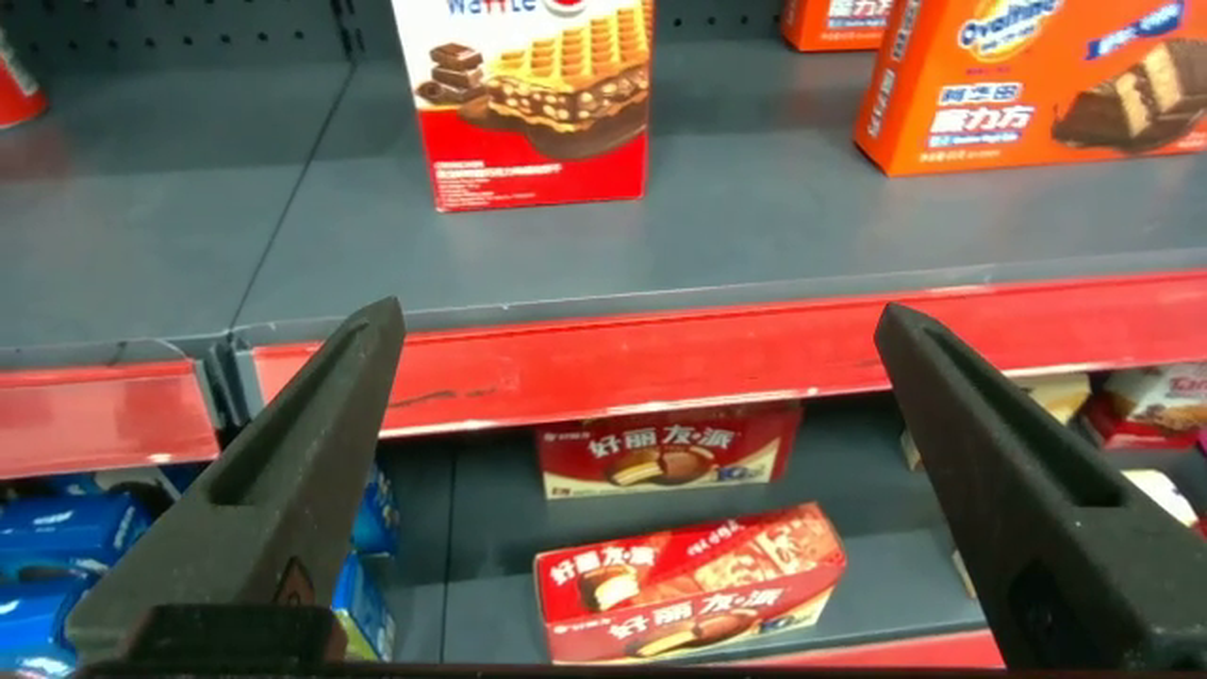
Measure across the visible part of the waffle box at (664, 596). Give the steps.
Real span ≈ 25.2 cm
Edge pixels: (544, 619), (846, 563)
Span in the image = sqrt((846 - 544)^2 + (619 - 563)^2) = 307 px
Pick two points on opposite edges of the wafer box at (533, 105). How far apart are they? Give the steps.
Real span ≈ 10.4 cm
Edge pixels: (415, 105), (647, 105)
Span in the image = 647 - 415 = 232 px
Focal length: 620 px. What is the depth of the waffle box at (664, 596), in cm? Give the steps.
Distance = focal length * real span / span in the image = 620 * 25.2 / 307 = 50.9 cm
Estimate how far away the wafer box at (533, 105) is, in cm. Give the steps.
Distance = focal length * real span / span in the image = 620 * 10.4 / 232 = 27.8 cm
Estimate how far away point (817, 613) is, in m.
0.566
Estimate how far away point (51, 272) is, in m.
0.265
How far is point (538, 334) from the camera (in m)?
0.244
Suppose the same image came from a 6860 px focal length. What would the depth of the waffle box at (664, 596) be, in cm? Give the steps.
Distance = focal length * real span / span in the image = 6860 * 25.2 / 307 = 563.1 cm
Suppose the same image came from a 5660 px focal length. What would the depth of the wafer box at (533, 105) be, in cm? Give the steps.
Distance = focal length * real span / span in the image = 5660 * 10.4 / 232 = 253.7 cm
